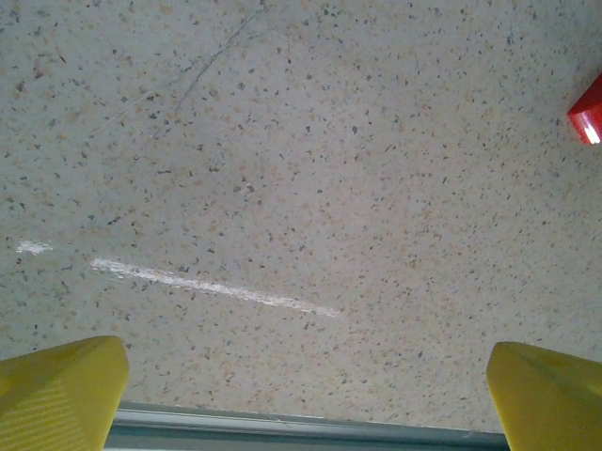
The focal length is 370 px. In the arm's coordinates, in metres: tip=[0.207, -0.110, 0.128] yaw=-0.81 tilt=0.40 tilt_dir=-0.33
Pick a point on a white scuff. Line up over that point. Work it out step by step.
White scuff: pixel (216, 285)
Where the gripper would land: (230, 229)
Offset right in the picture: about -0.010 m
Offset up in the picture: about -0.032 m
Picture right, in the arm's axes = (cos(yaw), sin(yaw)) = (cos(-0.81), sin(-0.81)) = (0.689, -0.724)
Picture up, in the arm's axes = (-sin(yaw), cos(yaw)) = (0.724, 0.689)
Move = offset right * picture right + offset up * picture up = -0.010 * (0.689, -0.724) + (-0.032) * (0.724, 0.689) = (-0.030, -0.015) m
Goal = tip + move = (0.207, -0.110) + (-0.030, -0.015) = (0.177, -0.125) m
Distance to move = sqrt((-0.030)^2 + (-0.015)^2) = 0.034 m
Already lined up (within 0.02 m)? 0.034 >= 0.02, so no
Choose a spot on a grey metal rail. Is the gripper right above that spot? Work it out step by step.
Grey metal rail: pixel (301, 427)
Where the gripper would land: (230, 229)
Offset right in the picture: about 0.042 m
Offset up in the picture: about -0.155 m
Picture right, in the arm's axes = (cos(yaw), sin(yaw)) = (cos(-0.81), sin(-0.81)) = (0.689, -0.724)
Picture up, in the arm's axes = (-sin(yaw), cos(yaw)) = (0.724, 0.689)
Move = offset right * picture right + offset up * picture up = 0.042 * (0.689, -0.724) + (-0.155) * (0.724, 0.689) = (-0.083, -0.137) m
Goal = tip + move = (0.207, -0.110) + (-0.083, -0.137) = (0.124, -0.247) m
Distance to move = sqrt((-0.083)^2 + (-0.137)^2) = 0.160 m
Lined up (within 0.02 m)? 0.160 >= 0.02, so no
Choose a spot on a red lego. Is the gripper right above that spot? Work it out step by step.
Red lego: pixel (587, 111)
Where the gripper would land: (230, 229)
Offset right in the picture: about 0.240 m
Offset up in the picture: about 0.063 m
Picture right, in the arm's axes = (cos(yaw), sin(yaw)) = (cos(-0.81), sin(-0.81)) = (0.689, -0.724)
Picture up, in the arm's axes = (-sin(yaw), cos(yaw)) = (0.724, 0.689)
Move = offset right * picture right + offset up * picture up = 0.240 * (0.689, -0.724) + 0.063 * (0.724, 0.689) = (0.211, -0.130) m
Goal = tip + move = (0.207, -0.110) + (0.211, -0.130) = (0.418, -0.240) m
Distance to move = sqrt(0.211^2 + (-0.130)^2) = 0.248 m
Lined up (within 0.02 m)? 0.248 >= 0.02, so no
